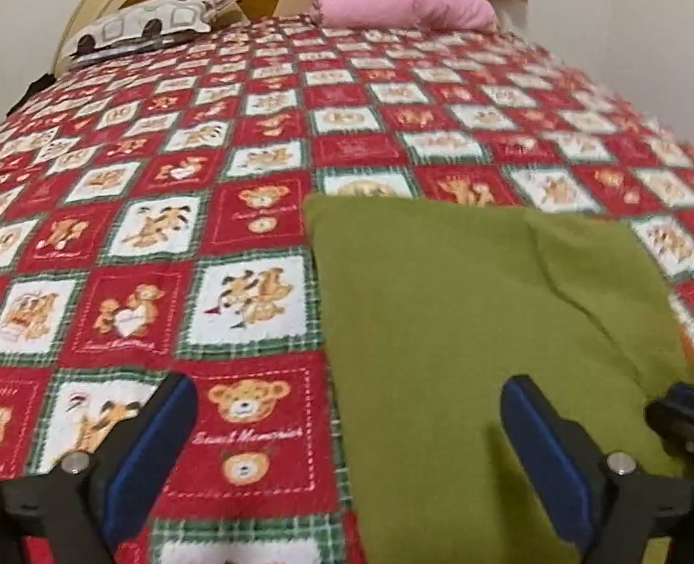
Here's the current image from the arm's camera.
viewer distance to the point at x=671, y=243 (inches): 9
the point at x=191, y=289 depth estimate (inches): 8
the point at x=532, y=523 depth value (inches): 4
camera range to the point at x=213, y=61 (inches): 25
